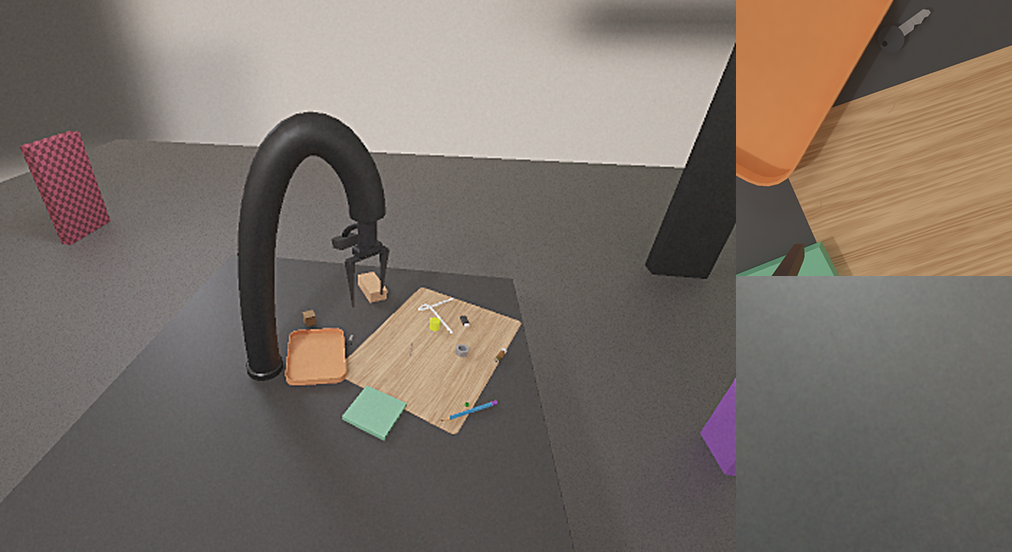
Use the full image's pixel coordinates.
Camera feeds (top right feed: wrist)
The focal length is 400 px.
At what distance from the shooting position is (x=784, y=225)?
32.6 cm

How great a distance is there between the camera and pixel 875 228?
322 millimetres

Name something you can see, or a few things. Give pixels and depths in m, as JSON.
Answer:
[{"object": "key", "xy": [899, 33], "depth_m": 0.282}, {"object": "tray", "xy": [758, 76], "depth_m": 0.294}]

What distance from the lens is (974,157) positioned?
0.998 feet

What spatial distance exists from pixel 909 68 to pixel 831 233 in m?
0.146

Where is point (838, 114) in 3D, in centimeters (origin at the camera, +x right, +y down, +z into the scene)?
(-2.7, -1.8, 30.1)

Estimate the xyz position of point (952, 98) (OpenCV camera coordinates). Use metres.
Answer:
(0.059, -0.030, 0.294)

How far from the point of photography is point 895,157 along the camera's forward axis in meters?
0.307

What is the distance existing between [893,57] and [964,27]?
5.6cm

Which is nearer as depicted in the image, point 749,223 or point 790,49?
point 790,49

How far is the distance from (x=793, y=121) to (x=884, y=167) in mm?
76

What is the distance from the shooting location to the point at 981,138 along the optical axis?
300mm

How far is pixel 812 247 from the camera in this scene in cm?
32.1

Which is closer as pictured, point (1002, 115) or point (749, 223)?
point (1002, 115)

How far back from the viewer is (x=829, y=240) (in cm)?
32.7

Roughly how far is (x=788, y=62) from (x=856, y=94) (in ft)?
0.174

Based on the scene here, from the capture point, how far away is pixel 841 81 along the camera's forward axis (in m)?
0.292
